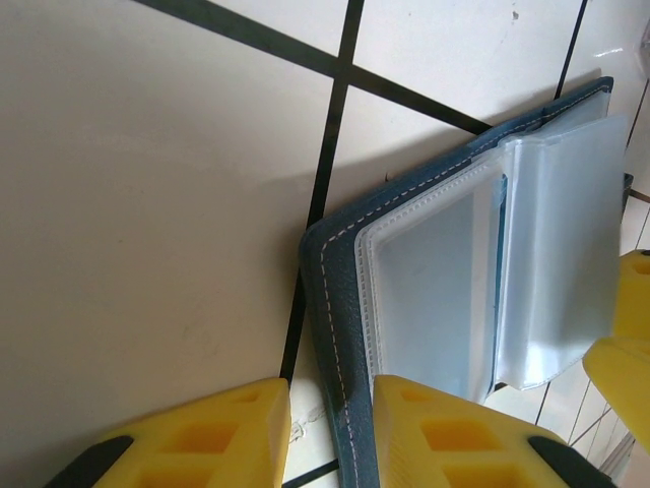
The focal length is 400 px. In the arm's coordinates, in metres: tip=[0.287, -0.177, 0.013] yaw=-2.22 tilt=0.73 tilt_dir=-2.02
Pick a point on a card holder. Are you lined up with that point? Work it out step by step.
Card holder: pixel (452, 282)
Where the gripper would land if lowered straight down: (329, 392)
Offset right in the image ≈ 0.040 m
Offset up in the image ≈ 0.018 m
Image right, in the arm's axes = (cos(yaw), sin(yaw)) = (cos(-2.22), sin(-2.22)) = (-0.605, -0.797)
Image up, in the arm's axes = (-sin(yaw), cos(yaw)) = (0.797, -0.605)
Move = offset right · image right + offset up · image up = 0.040 · (-0.605, -0.797) + 0.018 · (0.797, -0.605) = (-0.010, -0.043) m
Goal = tip + move = (0.287, -0.177) + (-0.010, -0.043) = (0.277, -0.220) m
Distance to move = √((-0.010)² + (-0.043)²) = 0.044 m
Lined up (within 0.02 m)? 0.044 ≥ 0.02, so no
